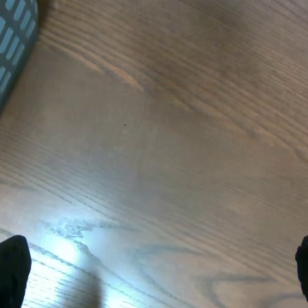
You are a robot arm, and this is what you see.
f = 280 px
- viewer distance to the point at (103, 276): 39 centimeters.
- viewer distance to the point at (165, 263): 39 centimeters.
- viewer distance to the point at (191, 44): 40 centimeters.
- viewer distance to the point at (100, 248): 39 centimeters.
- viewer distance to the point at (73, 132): 39 centimeters.
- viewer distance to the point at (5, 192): 38 centimeters.
